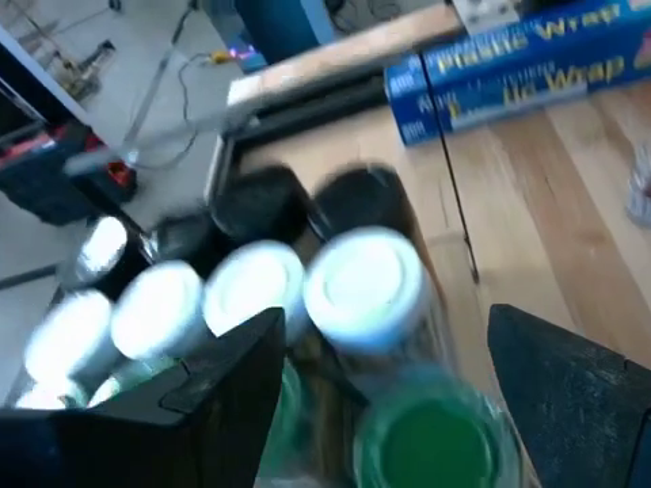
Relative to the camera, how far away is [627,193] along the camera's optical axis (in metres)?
0.299

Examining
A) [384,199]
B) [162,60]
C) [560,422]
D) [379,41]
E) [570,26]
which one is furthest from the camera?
[162,60]

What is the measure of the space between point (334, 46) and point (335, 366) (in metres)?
0.537

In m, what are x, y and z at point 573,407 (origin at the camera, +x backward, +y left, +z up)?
(-0.070, -0.041, -0.027)

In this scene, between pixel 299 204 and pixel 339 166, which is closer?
pixel 299 204

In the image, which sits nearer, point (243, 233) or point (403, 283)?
point (403, 283)

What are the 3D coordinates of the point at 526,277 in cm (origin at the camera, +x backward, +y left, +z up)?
(-29.3, -13.8, -2.3)

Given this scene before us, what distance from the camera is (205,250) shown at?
20.9 cm

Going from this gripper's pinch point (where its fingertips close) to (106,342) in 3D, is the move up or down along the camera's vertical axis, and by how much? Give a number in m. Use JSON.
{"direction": "down", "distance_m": 0.023}

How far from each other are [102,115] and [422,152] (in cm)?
301.4

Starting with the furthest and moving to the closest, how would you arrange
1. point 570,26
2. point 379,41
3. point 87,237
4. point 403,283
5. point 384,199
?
1. point 379,41
2. point 570,26
3. point 87,237
4. point 384,199
5. point 403,283

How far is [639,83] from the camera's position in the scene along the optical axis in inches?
13.91

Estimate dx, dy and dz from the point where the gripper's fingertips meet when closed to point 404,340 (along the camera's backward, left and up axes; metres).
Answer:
(-0.041, -0.011, -0.013)

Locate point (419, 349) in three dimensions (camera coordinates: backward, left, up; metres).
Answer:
(-0.155, -0.034, -0.038)

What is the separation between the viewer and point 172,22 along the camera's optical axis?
3.513m

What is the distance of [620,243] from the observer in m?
0.280

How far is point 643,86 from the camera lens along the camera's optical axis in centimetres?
35.0

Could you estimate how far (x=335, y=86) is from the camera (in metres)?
0.514

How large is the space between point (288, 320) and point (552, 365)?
0.323ft

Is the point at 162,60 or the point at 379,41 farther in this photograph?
the point at 162,60

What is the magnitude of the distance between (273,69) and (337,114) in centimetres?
19.2

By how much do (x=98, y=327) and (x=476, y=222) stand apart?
263 mm

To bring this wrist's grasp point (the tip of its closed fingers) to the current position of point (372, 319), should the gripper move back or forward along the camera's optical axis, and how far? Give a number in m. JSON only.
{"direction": "forward", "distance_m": 0.036}

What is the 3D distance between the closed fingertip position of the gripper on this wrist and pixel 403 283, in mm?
42

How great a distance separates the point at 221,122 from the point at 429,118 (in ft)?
0.880

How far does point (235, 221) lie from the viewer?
7.82 inches

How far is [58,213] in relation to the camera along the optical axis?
229.3cm
